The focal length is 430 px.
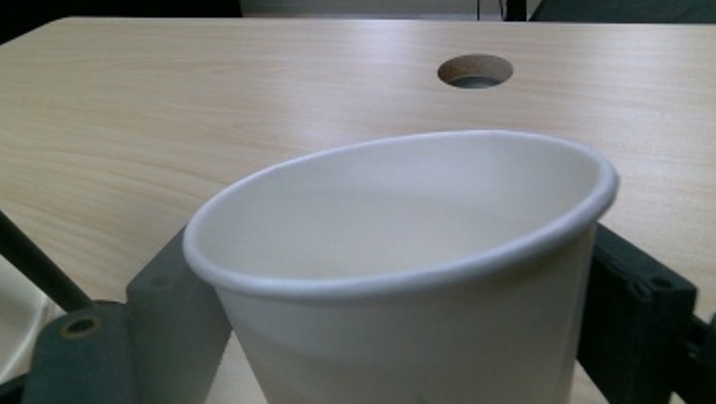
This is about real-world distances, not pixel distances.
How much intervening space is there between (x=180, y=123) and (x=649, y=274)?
29.1 cm

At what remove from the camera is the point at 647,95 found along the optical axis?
0.804ft

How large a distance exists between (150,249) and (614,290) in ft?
0.654

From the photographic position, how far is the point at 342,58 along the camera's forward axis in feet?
1.099

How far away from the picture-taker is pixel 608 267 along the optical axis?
7.3 centimetres

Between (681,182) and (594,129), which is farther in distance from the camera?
(594,129)

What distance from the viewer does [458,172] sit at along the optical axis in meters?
0.090

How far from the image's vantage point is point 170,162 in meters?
0.262

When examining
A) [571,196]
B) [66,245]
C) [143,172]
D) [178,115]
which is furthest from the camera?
[178,115]

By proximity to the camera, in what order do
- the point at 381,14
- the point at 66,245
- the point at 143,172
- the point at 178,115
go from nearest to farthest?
1. the point at 66,245
2. the point at 143,172
3. the point at 178,115
4. the point at 381,14

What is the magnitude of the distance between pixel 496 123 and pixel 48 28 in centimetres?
55.7

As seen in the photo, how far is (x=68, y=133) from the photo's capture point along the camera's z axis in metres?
0.309

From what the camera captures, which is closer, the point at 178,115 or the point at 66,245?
the point at 66,245

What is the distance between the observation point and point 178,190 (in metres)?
0.240

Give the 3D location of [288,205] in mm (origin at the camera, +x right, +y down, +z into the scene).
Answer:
(-15, 1, 94)

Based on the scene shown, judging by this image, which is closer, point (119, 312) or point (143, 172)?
point (119, 312)

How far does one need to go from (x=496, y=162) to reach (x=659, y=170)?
0.162 metres

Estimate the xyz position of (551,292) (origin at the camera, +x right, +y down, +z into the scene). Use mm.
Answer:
(25, 12, 55)

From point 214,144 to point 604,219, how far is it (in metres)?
0.218

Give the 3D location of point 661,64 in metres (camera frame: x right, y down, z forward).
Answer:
(0.188, -0.085, 0.267)

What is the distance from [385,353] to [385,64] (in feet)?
0.956

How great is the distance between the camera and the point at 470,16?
4.520ft

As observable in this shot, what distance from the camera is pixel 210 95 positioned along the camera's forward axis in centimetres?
32.1
